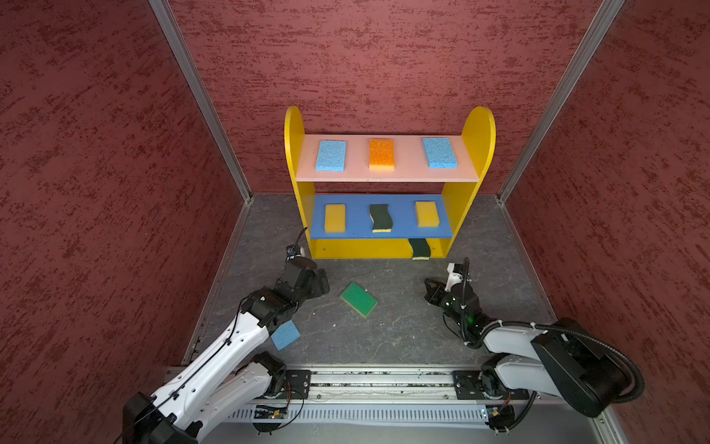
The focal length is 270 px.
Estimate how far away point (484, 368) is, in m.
0.693
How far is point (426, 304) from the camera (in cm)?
91.5
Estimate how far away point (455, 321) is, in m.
0.739
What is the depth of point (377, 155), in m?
0.742
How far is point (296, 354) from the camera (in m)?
0.815
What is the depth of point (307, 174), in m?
0.725
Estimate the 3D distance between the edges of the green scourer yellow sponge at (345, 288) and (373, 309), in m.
0.118
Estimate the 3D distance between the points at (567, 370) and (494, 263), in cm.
62.2
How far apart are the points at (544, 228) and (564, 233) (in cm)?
9.7
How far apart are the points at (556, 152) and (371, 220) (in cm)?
68.9
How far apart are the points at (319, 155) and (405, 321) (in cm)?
59.0
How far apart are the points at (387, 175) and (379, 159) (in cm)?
4.9
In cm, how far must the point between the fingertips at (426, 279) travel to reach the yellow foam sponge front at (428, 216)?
21.8
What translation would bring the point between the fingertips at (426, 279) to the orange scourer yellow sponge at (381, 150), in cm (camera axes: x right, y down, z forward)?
-16.2, -39.7, -15.2
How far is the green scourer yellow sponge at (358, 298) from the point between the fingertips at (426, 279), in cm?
23.8
